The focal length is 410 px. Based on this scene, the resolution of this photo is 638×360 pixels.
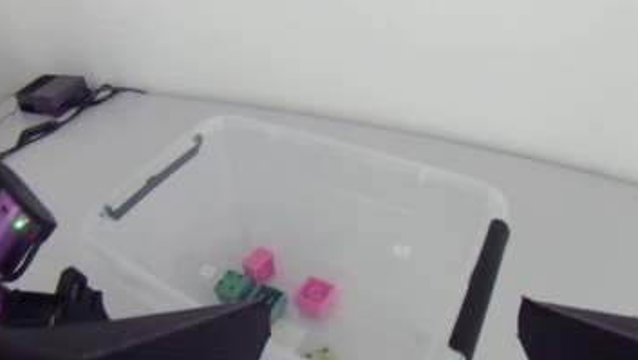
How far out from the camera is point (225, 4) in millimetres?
690

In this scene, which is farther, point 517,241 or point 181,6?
point 181,6

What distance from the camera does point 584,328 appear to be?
62 millimetres

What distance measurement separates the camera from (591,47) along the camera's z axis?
479 millimetres

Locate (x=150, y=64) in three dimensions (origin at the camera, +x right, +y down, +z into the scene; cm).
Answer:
(-38.4, -25.7, 84.5)

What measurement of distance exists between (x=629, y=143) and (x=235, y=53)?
713 millimetres

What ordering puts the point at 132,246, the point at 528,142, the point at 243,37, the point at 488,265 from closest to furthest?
the point at 488,265 < the point at 132,246 < the point at 528,142 < the point at 243,37

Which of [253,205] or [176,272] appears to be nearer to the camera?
[176,272]

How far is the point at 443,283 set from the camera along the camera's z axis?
1.130 ft

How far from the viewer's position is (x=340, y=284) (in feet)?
1.446

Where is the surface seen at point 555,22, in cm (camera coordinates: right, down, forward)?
(32.5, -23.3, 48.5)

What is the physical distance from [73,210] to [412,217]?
537 millimetres

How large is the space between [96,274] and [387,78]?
52.4cm

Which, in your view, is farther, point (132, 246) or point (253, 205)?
point (253, 205)

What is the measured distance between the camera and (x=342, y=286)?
43.9 centimetres

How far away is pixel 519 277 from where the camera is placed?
42.4cm

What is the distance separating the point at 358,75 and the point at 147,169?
16.78 inches

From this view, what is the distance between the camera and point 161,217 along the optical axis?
35.5cm

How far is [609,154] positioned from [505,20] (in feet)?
0.937

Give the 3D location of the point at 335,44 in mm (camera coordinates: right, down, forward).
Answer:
(21, -223, 655)

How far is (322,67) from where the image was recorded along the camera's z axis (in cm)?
69.0

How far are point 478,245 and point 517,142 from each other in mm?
418

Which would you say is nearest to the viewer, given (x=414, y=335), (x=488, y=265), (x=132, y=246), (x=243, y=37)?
(x=488, y=265)
